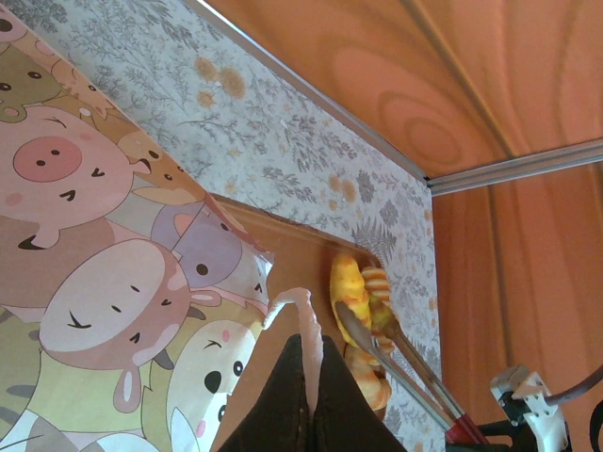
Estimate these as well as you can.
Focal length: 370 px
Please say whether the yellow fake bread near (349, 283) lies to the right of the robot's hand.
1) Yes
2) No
1
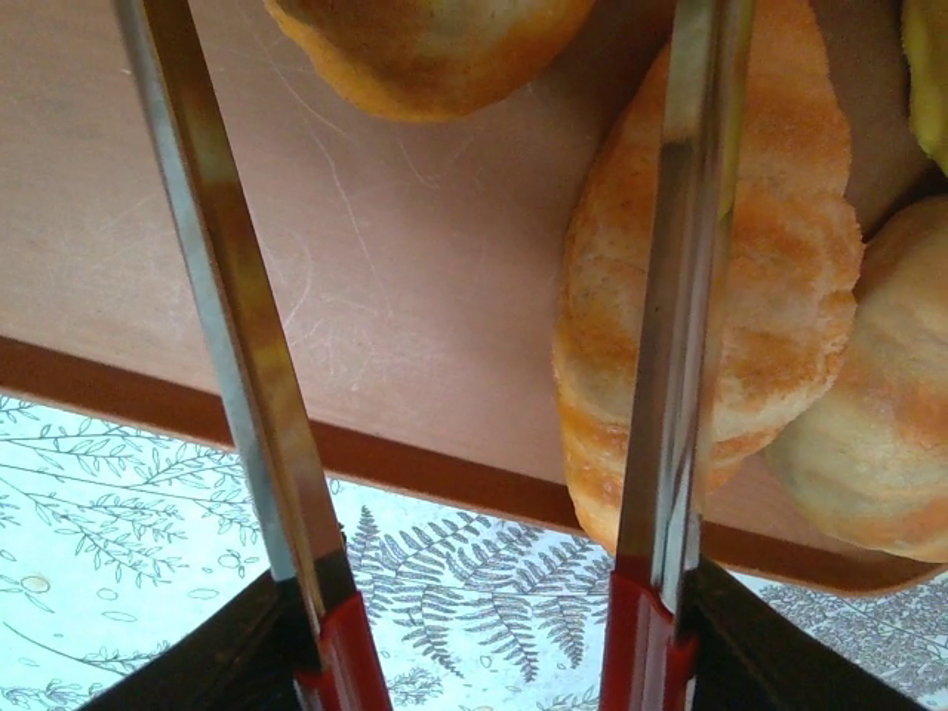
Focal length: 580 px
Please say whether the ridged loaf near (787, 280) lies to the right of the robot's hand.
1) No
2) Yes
2
